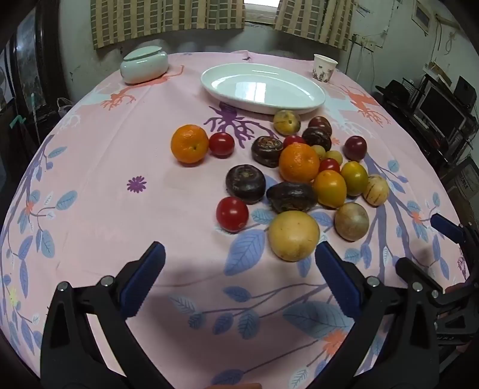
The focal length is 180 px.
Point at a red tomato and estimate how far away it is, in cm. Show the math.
Pixel: (232, 211)
Edges: (217, 206), (247, 221)
Span in pixels = sqrt((247 - 217)^2 + (221 - 206)^2) = 34 px
Actual span ≈ 2.9 cm
Depth = focal length * actual span / span in pixels = 180 * 2.9 / 34 = 15.4 cm
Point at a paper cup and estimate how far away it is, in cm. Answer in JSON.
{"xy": [323, 68], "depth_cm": 39.2}
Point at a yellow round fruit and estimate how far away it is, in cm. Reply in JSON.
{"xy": [293, 232], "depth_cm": 14.0}
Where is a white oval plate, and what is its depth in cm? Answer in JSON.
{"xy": [260, 88], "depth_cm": 35.2}
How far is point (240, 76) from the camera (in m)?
0.379
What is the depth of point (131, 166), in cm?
20.5
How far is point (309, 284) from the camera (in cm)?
13.9
